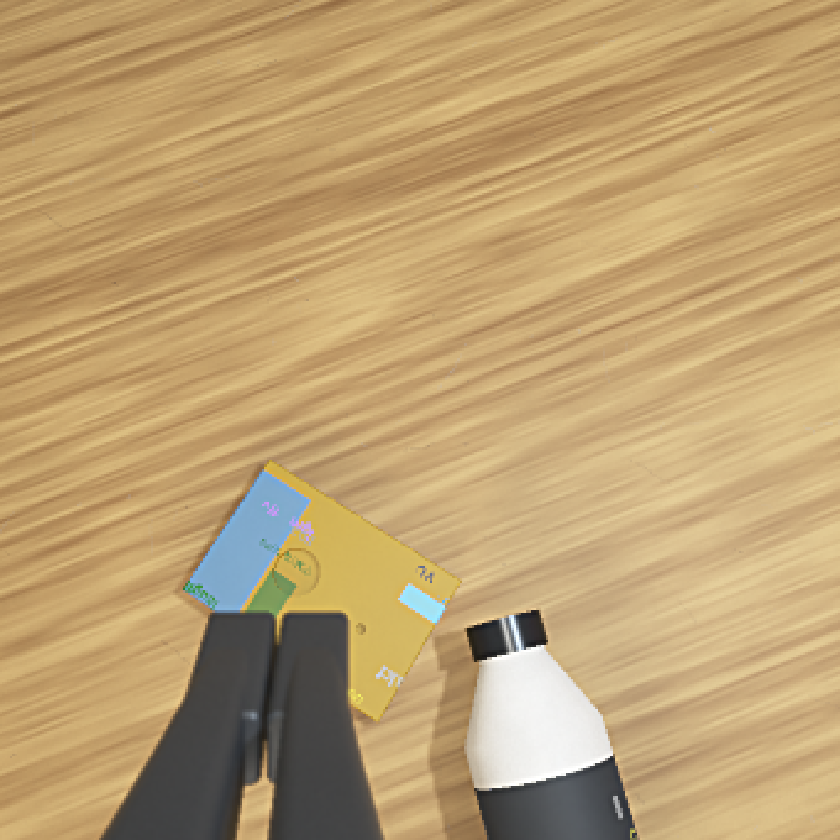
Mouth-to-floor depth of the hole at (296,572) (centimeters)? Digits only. 0.3
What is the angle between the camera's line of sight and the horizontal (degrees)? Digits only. 76
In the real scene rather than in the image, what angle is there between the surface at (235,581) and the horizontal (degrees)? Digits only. 0
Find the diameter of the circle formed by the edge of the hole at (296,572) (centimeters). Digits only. 2.0
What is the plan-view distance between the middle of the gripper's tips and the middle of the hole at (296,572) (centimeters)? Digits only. 4.3
